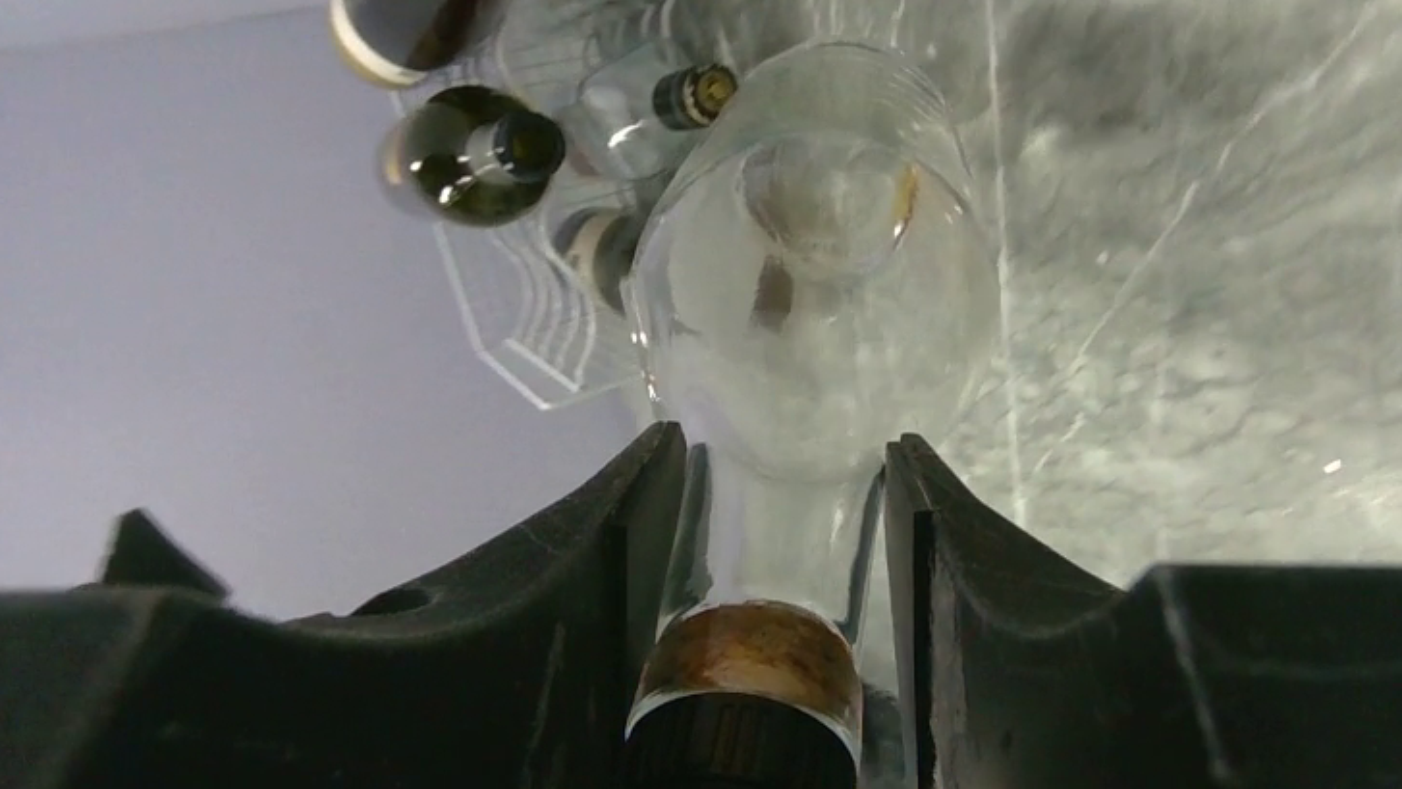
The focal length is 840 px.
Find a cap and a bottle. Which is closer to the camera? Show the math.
Cap: at (724, 749), depth ≈ 9.3 cm
Bottle: at (473, 151), depth ≈ 38.9 cm
Compare the depths: 9.3 < 38.9
Closer: cap
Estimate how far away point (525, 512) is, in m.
0.893
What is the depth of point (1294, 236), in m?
0.231
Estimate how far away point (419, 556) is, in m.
0.842
